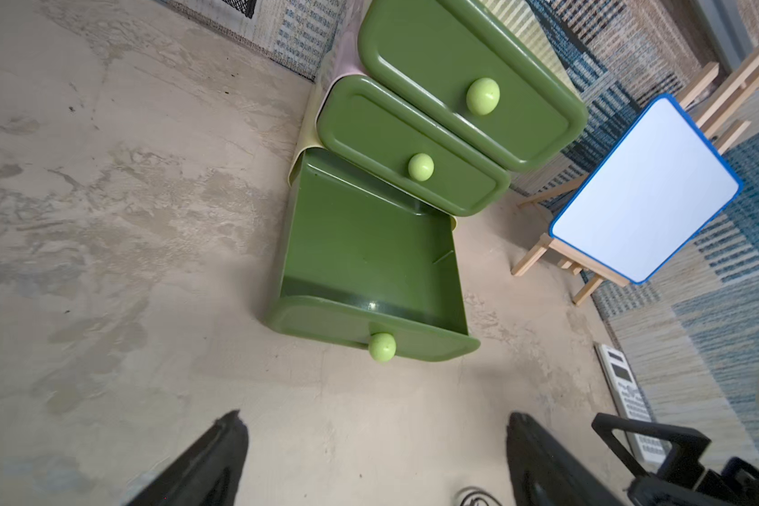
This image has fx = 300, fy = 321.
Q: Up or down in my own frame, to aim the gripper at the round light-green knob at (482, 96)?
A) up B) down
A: A)
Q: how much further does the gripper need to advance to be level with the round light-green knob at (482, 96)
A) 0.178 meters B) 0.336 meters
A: A)
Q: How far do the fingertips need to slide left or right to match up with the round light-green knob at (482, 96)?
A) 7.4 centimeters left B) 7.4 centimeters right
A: B)
